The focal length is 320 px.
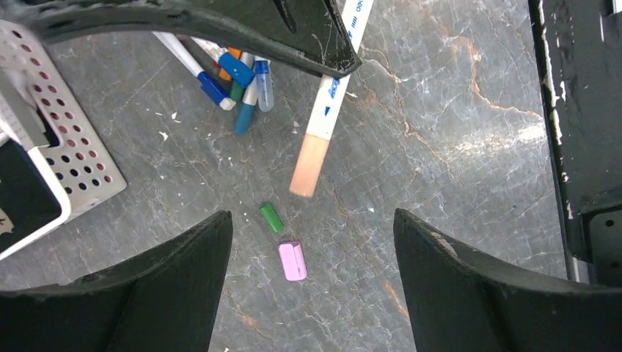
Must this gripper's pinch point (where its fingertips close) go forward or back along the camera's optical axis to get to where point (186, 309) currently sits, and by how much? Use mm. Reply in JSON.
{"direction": "back", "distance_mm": 54}

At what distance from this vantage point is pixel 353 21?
0.494 feet

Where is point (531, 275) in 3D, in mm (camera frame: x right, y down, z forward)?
(52, 24, 76)

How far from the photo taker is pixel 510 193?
28.4 cm

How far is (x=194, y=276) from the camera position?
3.97 inches

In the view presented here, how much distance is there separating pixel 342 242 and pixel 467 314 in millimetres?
251

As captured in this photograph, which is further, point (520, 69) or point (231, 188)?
point (231, 188)

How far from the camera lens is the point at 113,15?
0.09m

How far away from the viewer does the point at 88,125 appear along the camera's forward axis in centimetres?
33.5

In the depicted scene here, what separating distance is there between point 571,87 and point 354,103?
0.18 metres

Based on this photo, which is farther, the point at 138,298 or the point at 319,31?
the point at 319,31

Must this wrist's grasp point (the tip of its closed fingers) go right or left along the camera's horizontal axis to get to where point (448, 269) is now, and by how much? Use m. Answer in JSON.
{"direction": "right", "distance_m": 0.038}

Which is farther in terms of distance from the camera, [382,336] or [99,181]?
[382,336]

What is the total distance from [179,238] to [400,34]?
0.803ft

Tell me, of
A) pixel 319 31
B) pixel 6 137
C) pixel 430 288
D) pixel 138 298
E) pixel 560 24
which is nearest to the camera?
pixel 138 298

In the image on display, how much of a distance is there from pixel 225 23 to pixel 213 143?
0.23 meters

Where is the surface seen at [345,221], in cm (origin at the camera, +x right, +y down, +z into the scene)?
(2.9, 4.5, 31.9)

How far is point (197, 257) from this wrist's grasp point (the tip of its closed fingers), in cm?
5.9

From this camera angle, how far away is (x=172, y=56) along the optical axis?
0.31m

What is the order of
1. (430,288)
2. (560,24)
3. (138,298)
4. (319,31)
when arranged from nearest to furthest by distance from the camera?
1. (138,298)
2. (430,288)
3. (319,31)
4. (560,24)

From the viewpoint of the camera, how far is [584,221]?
0.28m

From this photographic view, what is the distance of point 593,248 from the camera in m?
0.28

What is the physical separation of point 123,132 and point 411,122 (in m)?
0.30

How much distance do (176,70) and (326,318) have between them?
305mm

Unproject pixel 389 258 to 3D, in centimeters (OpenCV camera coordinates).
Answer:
(7.4, 8.2, 32.0)

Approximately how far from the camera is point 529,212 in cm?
28.5

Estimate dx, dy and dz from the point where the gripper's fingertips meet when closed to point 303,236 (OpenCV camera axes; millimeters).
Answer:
(-11, 43, 182)
